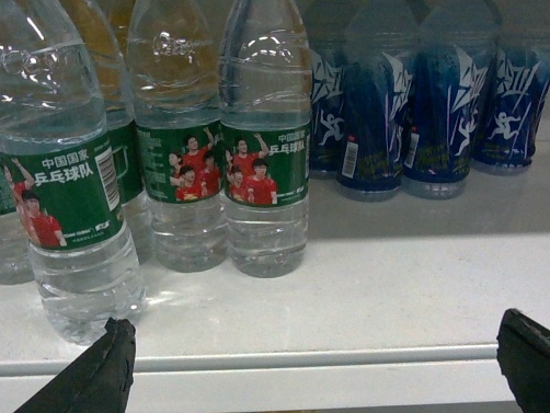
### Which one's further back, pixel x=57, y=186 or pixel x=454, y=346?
Pixel x=454, y=346.

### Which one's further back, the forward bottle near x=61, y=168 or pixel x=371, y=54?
Pixel x=371, y=54.

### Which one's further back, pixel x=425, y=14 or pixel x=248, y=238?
Pixel x=425, y=14.

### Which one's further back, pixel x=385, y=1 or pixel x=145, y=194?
Pixel x=385, y=1.

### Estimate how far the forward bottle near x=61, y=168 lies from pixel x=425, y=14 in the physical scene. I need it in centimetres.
Around 35.1 cm.

